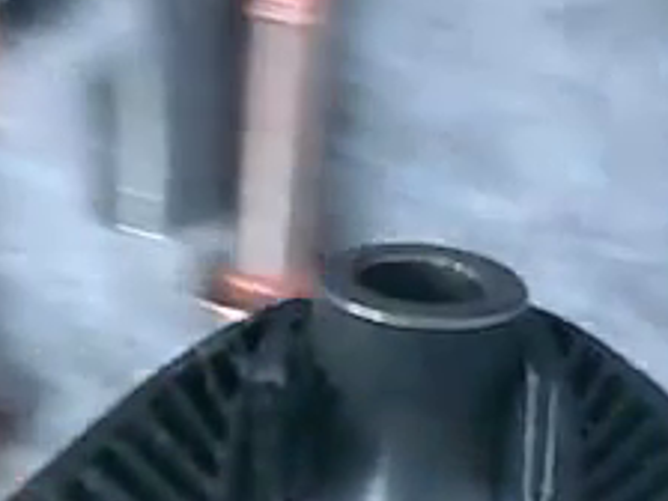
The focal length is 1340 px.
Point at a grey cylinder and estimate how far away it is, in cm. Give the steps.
Position in the image: (413, 323)
Edges: (318, 459), (494, 474)
Size in the image = sqrt((494 - 318)**2 + (474 - 459)**2) = 177 px
Real size ~ 1.5 cm
Depth = focal length * real size / size in the image = 1340 * 1.5 / 177 = 11.4 cm
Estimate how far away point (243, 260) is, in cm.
18.3
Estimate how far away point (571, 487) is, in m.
0.103
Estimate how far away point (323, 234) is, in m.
0.183
